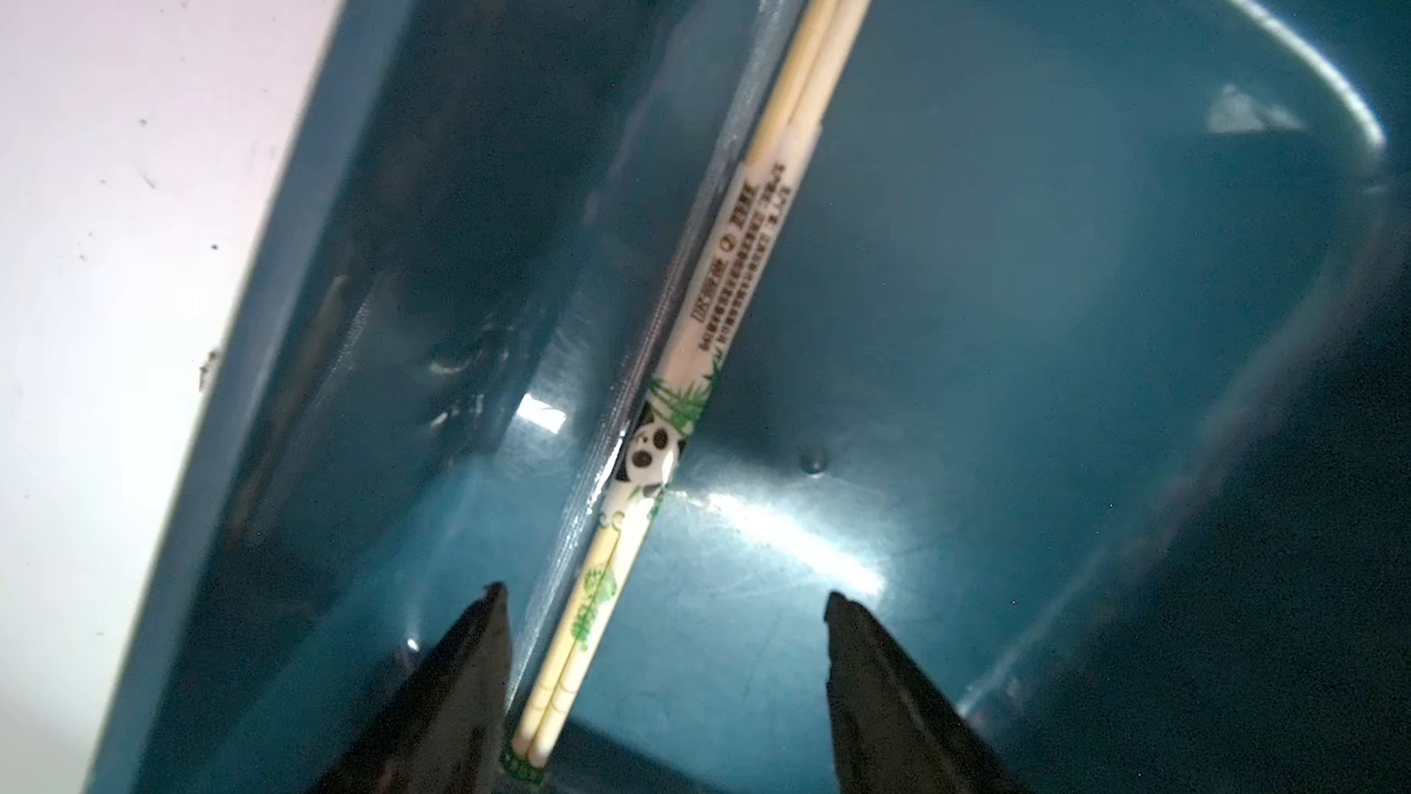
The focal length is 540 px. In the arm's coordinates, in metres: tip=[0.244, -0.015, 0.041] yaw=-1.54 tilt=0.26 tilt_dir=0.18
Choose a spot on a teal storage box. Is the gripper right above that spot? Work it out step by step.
Teal storage box: pixel (1056, 274)
Going straight down, the gripper lands at: (665, 534)
Offset right in the picture ≈ 0.077 m
Offset up in the picture ≈ 0.057 m
Picture right, in the arm's axes = (cos(yaw), sin(yaw)) = (cos(-1.54), sin(-1.54)) = (0.031, -1.000)
Picture up, in the arm's axes = (-sin(yaw), cos(yaw)) = (1.000, 0.031)
Move = offset right * picture right + offset up * picture up = 0.077 * (0.031, -1.000) + 0.057 * (1.000, 0.031) = (0.059, -0.075) m
New position = tip + move = (0.244, -0.015) + (0.059, -0.075) = (0.303, -0.090) m
Length of the move = sqrt(0.059^2 + (-0.075)^2) = 0.095 m
Lined up (within 0.02 m)? 0.095 >= 0.02, so no
